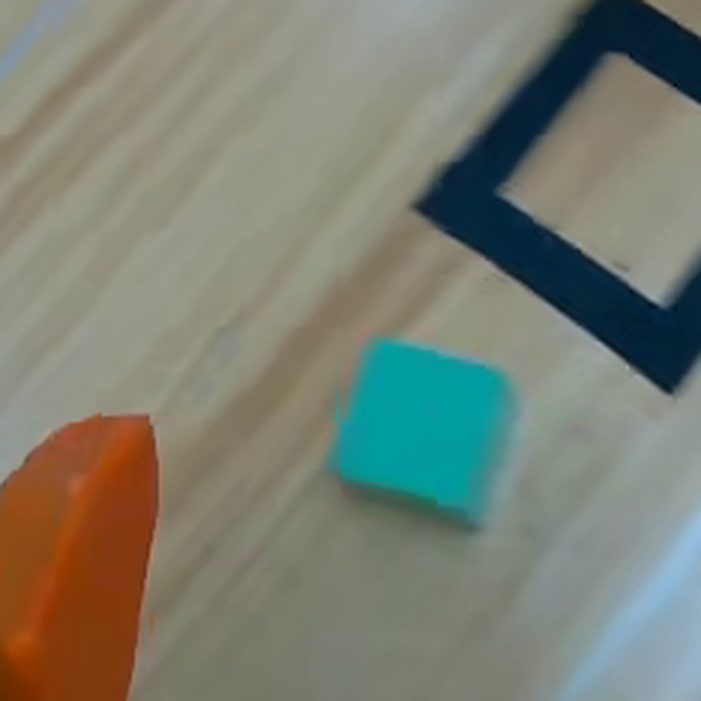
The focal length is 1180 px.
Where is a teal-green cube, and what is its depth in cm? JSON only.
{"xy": [426, 411], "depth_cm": 31.8}
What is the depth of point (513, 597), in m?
0.34
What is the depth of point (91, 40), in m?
0.41
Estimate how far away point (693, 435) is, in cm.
34.7
